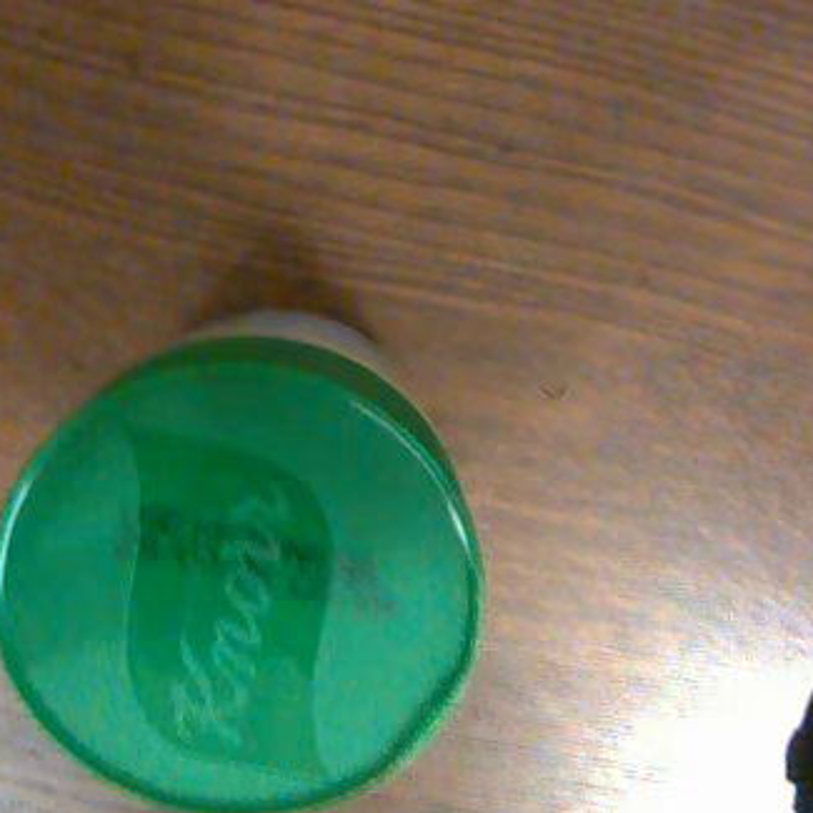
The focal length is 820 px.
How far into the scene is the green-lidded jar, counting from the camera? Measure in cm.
From where the picture was taken, the green-lidded jar is about 10.5 centimetres away.
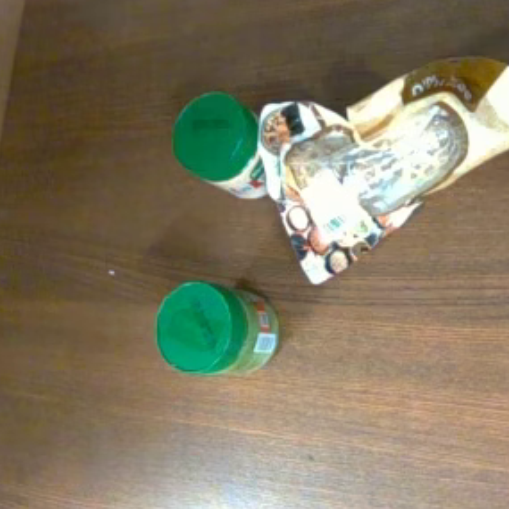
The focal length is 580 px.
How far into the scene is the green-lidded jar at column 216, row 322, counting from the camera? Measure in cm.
From where the picture was taken, the green-lidded jar at column 216, row 322 is about 41.0 centimetres away.
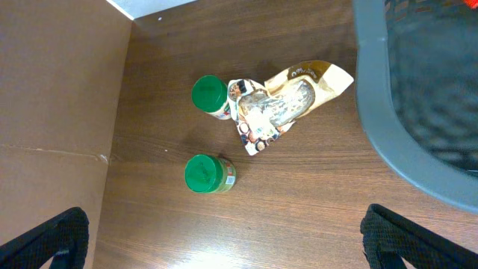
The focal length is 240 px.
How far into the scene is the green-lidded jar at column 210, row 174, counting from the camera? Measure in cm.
From where the picture was taken, the green-lidded jar at column 210, row 174 is about 41.0 centimetres away.
